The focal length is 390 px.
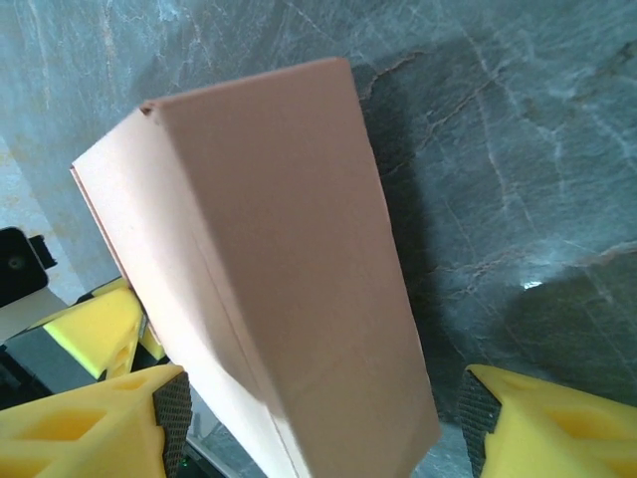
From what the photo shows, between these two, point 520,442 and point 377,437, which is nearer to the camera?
point 520,442

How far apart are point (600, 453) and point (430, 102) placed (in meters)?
0.07

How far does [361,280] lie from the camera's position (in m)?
0.09

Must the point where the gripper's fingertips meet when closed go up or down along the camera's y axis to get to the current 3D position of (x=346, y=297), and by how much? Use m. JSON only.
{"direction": "up", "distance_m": 0.022}

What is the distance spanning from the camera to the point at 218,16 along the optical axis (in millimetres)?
126

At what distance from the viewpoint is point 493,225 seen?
0.09m

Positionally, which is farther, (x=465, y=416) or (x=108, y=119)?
(x=108, y=119)

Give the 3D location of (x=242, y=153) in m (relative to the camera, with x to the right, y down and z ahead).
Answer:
(-0.014, -0.015, 0.070)

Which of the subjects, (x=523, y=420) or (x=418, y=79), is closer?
(x=523, y=420)

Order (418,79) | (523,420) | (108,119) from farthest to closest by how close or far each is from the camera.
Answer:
(108,119)
(418,79)
(523,420)

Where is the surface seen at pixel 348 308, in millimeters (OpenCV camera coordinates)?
(6, 16, 87)

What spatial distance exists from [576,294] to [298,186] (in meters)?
0.06

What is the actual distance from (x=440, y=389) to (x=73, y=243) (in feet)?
1.81

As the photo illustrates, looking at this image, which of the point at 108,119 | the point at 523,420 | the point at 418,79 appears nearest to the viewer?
the point at 523,420

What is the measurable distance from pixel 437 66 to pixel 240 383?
0.277 feet

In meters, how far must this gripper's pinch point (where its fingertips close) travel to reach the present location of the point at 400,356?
0.02

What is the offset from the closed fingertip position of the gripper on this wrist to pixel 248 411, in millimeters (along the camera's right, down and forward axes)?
(-19, 10, 6)

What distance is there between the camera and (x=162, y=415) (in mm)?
80

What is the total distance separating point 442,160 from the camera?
91mm

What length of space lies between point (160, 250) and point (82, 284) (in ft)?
2.10

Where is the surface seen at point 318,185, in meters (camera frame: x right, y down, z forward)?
(-0.001, -0.010, 0.080)

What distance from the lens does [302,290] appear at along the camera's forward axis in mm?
80

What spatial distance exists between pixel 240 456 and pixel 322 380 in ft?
1.07

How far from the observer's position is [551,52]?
0.221ft

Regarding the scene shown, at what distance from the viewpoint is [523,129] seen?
0.08 metres

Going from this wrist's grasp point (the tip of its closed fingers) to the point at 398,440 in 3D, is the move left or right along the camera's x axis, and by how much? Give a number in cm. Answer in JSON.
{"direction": "right", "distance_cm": 2.0}

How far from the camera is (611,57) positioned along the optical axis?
2.45 inches
